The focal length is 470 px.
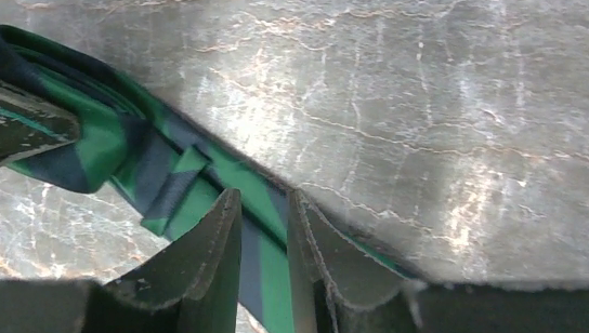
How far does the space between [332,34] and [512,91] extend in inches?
3.05

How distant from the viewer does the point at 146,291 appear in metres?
0.071

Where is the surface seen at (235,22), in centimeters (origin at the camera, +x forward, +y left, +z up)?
(21.7, 2.8, 6.8)

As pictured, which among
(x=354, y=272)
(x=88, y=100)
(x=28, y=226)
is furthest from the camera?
(x=28, y=226)

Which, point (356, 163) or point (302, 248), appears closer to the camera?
point (302, 248)

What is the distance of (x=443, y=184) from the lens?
201 millimetres

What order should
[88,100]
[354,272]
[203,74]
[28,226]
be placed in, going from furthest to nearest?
1. [28,226]
2. [203,74]
3. [88,100]
4. [354,272]

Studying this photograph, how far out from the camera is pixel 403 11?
0.198 m

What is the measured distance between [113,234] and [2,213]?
0.078 meters

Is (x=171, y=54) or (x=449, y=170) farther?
(x=171, y=54)

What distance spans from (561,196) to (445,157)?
0.046 metres

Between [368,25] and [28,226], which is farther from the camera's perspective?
[28,226]

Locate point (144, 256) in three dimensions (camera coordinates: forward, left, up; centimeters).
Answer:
(24.4, 7.9, -4.7)

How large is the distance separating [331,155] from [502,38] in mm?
84

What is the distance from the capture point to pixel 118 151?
0.211 m

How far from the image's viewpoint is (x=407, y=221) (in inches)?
8.14

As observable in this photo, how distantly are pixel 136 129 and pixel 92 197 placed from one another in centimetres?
5.9

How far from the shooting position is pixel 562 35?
0.184 m

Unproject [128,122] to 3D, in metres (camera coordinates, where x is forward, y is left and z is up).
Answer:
(0.211, 0.077, 0.020)

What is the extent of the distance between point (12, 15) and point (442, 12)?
0.229 metres

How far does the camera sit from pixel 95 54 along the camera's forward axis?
9.40 inches

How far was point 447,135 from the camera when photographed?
0.199 metres

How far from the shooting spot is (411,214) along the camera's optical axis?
0.676ft
